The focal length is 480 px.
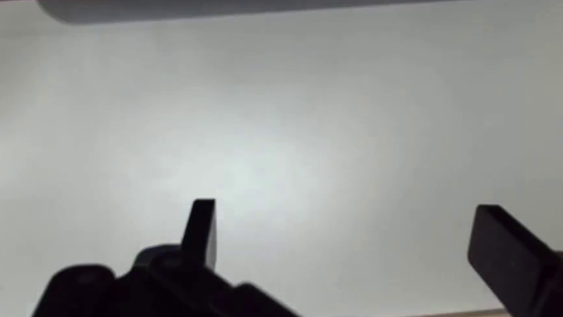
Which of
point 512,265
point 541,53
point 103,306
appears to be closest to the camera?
point 103,306

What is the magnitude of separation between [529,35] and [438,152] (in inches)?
5.71

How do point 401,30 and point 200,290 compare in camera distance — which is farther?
point 401,30

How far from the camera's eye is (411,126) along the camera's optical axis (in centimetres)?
52.7

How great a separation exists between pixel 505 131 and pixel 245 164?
0.28 metres

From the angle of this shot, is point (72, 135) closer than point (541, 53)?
No

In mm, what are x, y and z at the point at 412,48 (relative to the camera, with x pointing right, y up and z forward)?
(137, 116, 510)

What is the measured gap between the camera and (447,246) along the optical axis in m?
0.55

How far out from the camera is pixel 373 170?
1.780ft

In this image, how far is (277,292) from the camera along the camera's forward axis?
593mm

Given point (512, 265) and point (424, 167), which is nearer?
point (512, 265)

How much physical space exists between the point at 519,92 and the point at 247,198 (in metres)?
0.32

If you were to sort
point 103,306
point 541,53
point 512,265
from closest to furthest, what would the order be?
point 103,306 < point 512,265 < point 541,53

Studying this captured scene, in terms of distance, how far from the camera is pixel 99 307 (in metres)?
0.10

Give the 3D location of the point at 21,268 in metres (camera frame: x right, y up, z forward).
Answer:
(-0.359, -0.152, 0.635)

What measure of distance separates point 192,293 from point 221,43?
466mm

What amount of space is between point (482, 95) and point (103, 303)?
0.49 m

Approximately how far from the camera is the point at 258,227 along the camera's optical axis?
1.892 ft

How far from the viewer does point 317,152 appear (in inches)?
21.52

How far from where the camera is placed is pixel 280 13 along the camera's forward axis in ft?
1.71

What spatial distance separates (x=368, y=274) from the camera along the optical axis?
1.872 feet

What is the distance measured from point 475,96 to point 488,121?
30mm

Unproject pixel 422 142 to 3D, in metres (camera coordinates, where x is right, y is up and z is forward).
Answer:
(0.154, 0.017, 0.529)
